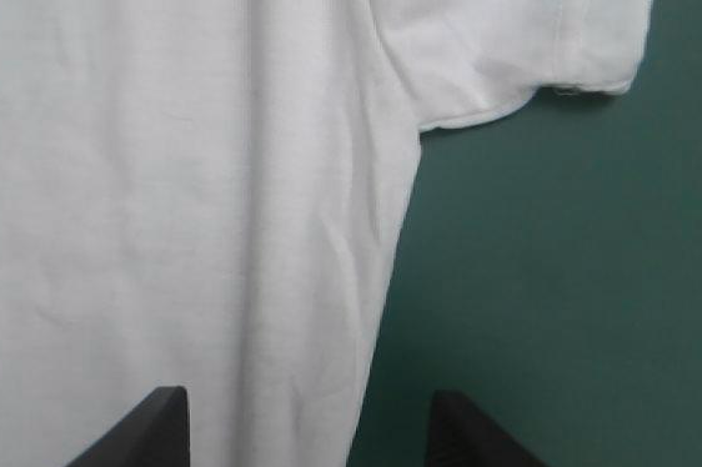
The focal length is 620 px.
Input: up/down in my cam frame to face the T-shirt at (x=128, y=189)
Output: up
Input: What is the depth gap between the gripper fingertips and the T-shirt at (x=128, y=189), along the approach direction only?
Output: 8.4 cm
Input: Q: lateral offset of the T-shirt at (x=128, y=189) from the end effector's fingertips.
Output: 5.5 cm left
